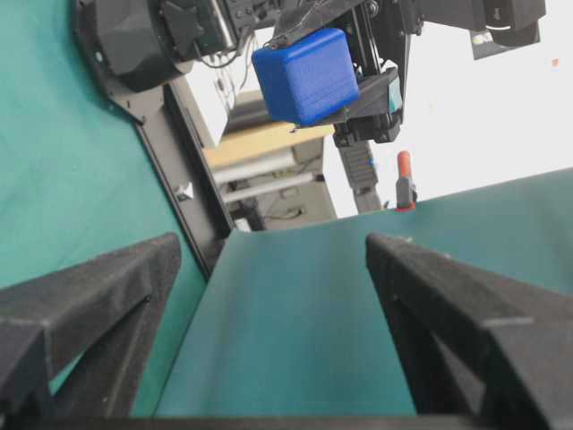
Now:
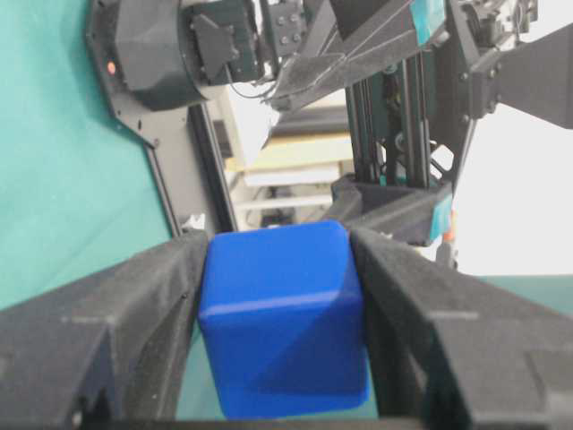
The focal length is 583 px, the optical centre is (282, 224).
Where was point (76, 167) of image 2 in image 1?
[85, 143]
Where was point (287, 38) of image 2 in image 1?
[242, 12]
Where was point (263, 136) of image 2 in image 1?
[224, 119]
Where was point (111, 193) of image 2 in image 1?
[115, 165]
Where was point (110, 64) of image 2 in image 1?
[97, 53]
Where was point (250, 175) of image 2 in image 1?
hidden
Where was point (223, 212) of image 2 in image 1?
[205, 182]
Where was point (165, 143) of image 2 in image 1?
[150, 120]
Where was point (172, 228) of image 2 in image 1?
[169, 195]
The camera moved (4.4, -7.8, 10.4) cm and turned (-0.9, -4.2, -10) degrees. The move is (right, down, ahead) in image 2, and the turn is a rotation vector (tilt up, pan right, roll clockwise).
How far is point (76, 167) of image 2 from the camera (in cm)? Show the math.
Same point in image 1: (85, 143)
Lens distortion: small
Without the rotation = (85, 143) rotated by (0.9, 4.2, 10) degrees = (148, 107)
Shift in x = 148 − 76 = 72 px
Pixels from centre = 148 − 282 = -134 px
Depth = (focal length × move right − pixels from centre × move ahead) ÷ shift = (583 × 4.4 − (-134) × 10.4) ÷ 72 = (2565.2 − (-1393.6)) ÷ 72 = 3958.8 ÷ 72 = 55.0 cm
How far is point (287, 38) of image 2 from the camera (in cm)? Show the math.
Same point in image 1: (242, 12)
Lens distortion: small
Without the rotation = (242, 12) rotated by (0.9, 4.2, 10) degrees = (323, 2)
Shift in x = 323 − 287 = 36 px
Pixels from centre = 323 − 282 = 41 px
Depth = (focal length × move right − pixels from centre × move ahead) ÷ shift = (583 × 4.4 − 41 × 10.4) ÷ 36 = (2565.2 − 426.4) ÷ 36 = 2138.8 ÷ 36 = 59.4 cm
